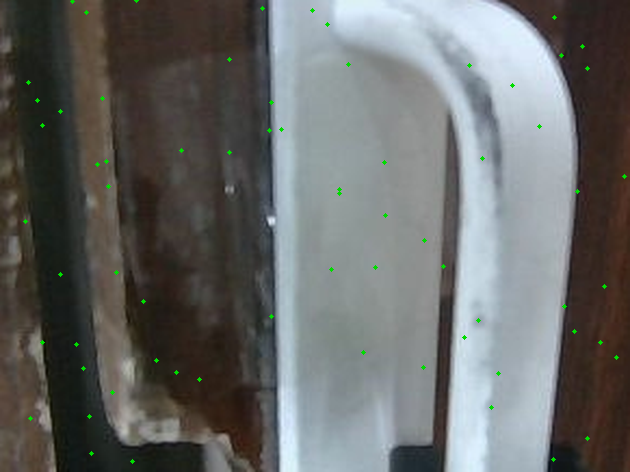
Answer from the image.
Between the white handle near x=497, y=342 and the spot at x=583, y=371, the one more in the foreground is the white handle near x=497, y=342.
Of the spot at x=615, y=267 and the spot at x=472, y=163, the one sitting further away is the spot at x=615, y=267.
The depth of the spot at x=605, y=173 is 210 mm.
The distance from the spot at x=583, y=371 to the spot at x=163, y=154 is 133 mm.
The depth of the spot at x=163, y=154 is 132 mm.
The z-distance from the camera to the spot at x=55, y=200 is 143 mm.
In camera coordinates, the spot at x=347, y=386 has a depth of 143 mm.
